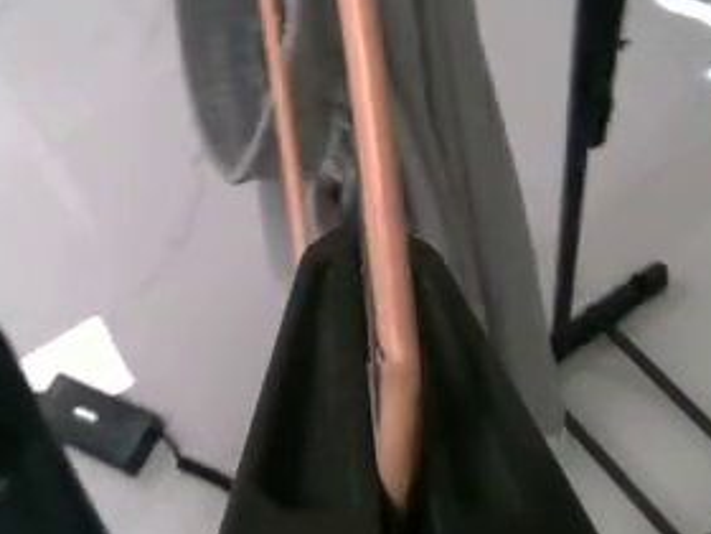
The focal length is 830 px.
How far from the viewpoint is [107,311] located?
1409 mm

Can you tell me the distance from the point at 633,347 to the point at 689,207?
11.17 inches

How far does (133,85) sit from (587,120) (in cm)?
113.6

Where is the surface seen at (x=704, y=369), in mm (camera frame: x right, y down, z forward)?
(512, 152, 1239)

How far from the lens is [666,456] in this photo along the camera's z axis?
1.183 metres

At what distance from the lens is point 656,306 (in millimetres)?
1305

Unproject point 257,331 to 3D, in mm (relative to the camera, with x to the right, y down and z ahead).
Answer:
(-164, 108, 1361)

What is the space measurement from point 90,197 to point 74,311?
0.258 metres

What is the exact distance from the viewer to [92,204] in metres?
1.545

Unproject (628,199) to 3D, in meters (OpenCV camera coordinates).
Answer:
(0.459, -0.114, 1.419)

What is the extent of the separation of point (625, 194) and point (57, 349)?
1.007 meters

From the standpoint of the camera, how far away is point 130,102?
168.7cm

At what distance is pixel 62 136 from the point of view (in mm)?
1657

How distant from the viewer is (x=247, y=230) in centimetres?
147.7

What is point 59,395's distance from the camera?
4.279 ft

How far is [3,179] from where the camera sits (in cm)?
160.7
